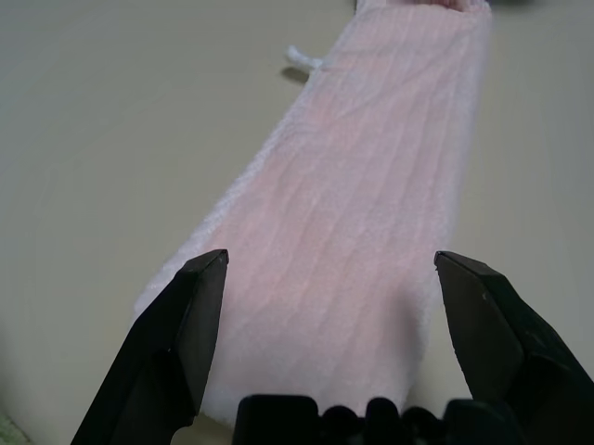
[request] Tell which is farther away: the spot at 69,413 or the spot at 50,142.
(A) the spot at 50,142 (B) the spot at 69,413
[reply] (A)
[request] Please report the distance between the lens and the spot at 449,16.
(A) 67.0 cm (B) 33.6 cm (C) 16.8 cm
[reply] (B)
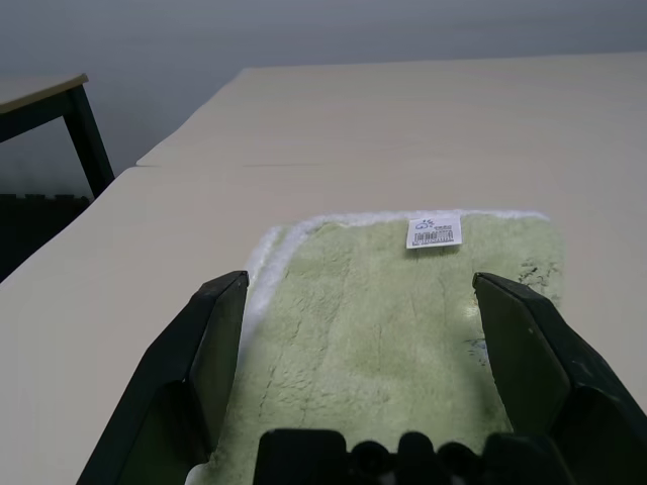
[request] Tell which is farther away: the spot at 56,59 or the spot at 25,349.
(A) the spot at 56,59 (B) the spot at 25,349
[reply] (A)
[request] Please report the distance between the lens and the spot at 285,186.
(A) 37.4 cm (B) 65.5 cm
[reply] (A)
